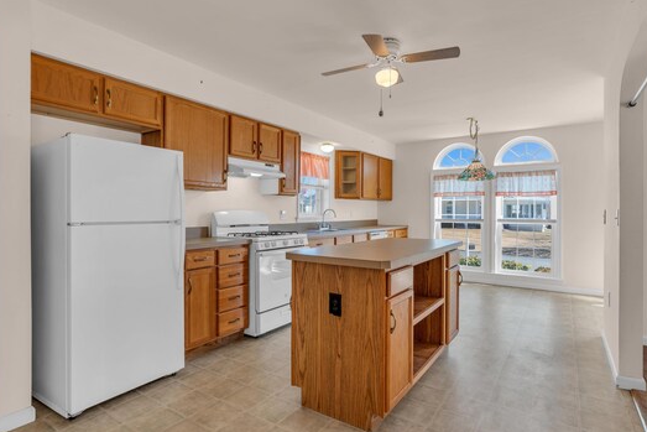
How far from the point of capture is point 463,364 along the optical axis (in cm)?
299

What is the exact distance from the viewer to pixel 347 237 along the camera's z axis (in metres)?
5.13

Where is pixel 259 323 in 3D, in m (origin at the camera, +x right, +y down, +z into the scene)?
(-0.62, 1.04, 3.60)

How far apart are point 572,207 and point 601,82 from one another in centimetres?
238

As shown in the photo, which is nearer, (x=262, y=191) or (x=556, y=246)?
(x=262, y=191)

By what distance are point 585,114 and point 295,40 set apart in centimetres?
426

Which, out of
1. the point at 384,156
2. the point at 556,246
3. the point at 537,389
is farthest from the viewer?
the point at 384,156

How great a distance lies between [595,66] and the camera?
333cm

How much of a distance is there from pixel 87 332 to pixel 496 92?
14.2 ft

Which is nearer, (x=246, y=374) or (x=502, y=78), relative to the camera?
(x=246, y=374)

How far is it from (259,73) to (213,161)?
961mm

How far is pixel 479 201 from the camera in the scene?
20.8 ft

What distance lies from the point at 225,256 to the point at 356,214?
370 cm

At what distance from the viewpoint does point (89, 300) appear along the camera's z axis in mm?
2262

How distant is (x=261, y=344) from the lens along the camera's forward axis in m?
3.47

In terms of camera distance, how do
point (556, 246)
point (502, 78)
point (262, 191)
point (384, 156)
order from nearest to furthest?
1. point (502, 78)
2. point (262, 191)
3. point (556, 246)
4. point (384, 156)

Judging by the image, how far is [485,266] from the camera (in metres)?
6.25

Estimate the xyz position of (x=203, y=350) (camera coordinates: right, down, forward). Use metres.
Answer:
(-1.07, 1.20, 3.31)

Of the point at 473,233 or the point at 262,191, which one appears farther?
the point at 473,233

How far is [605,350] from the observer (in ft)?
10.6

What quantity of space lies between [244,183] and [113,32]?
203 centimetres

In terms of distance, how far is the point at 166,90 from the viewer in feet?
10.4

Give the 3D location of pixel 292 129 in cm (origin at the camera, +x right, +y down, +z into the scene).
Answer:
(-38, -108, 463)
